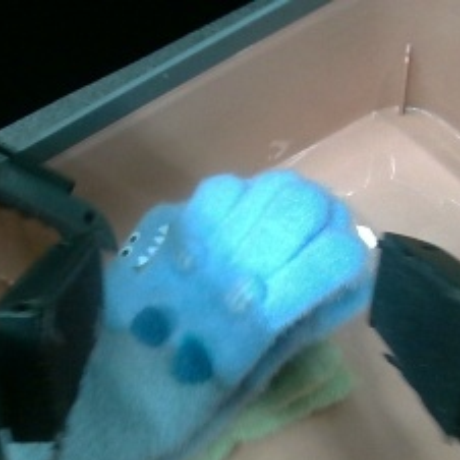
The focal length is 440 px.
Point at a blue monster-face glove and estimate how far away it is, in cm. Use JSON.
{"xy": [239, 271], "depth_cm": 14.5}
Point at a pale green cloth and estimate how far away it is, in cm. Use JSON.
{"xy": [310, 385], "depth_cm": 15.6}
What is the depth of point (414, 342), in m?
0.087
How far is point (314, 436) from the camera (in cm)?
17.6
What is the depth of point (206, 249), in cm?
15.5
